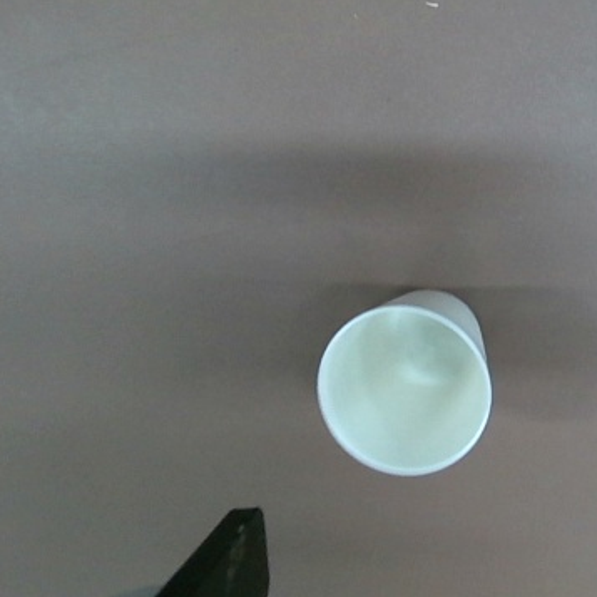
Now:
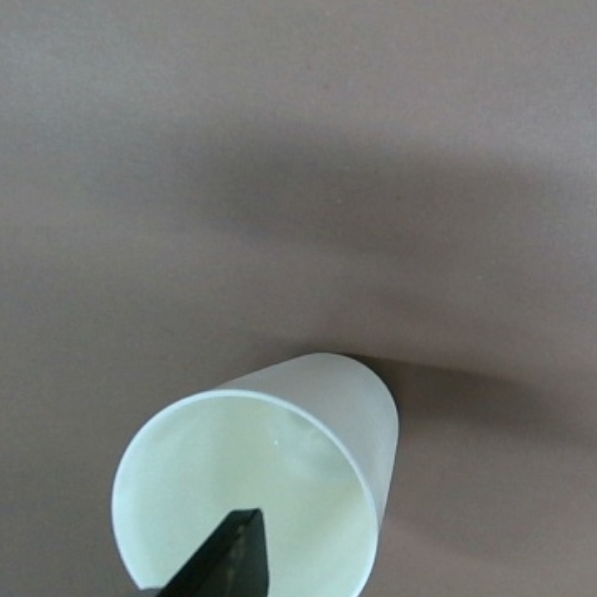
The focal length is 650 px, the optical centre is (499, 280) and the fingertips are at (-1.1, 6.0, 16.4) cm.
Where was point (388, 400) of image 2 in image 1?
[471, 315]
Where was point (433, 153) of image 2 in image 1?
[473, 134]
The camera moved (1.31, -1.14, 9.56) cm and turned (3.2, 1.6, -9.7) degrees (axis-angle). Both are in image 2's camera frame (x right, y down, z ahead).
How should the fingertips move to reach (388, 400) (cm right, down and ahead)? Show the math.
Same point in image 1: (471, 315)
Lens distortion: small
With the camera's turn undone = (471, 315) rotated by (-3.2, -1.6, 9.7) degrees = (444, 345)
Parallax in x = 444 - 388 = 56 px
Pixels from centre = 444 - 499 = -55 px
Depth = (focal length · move right - pixels from centre · move ahead) / parallax = (650 · 1.31 - (-55) · 9.56) / 56 = (851.5 - (-525.8)) / 56 = 1377.3 / 56 = 24.6 cm
Right of the camera = (x - centre x) · depth / focal length = (388 - 499) · 24.6 / 650 = -4.2 cm
Down from the camera = (y - centre y) · depth / focal length = (400 - 280) · 24.6 / 650 = 4.5 cm
From the fingertips = (right, down, depth) - fingertips = (-4.2, 4.5, 24.6) - (-1.1, 6.0, 16.4) = (-3.1, -1.5, 8.2) cm
Would the fingertips close on that exact spot? no
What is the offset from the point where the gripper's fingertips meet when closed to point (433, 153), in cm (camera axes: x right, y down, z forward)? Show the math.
Same point in image 1: (473, 134)
Lens distortion: small
With the camera's turn undone = (473, 134) rotated by (-3.2, -1.6, 9.7) degrees = (477, 168)
Parallax in x = 477 - 433 = 44 px
Pixels from centre = 477 - 499 = -22 px
Depth = (focal length · move right - pixels from centre · move ahead) / parallax = (650 · 1.31 - (-22) · 9.56) / 44 = (851.5 - (-210.32)) / 44 = 1061.82 / 44 = 24.1 cm
Right of the camera = (x - centre x) · depth / focal length = (433 - 499) · 24.1 / 650 = -2.4 cm
Down from the camera = (y - centre y) · depth / focal length = (153 - 280) · 24.1 / 650 = -4.7 cm
From the fingertips = (right, down, depth) - fingertips = (-2.4, -4.7, 24.1) - (-1.1, 6.0, 16.4) = (-1.3, -10.7, 7.7) cm
Would the fingertips close on that exact spot? no
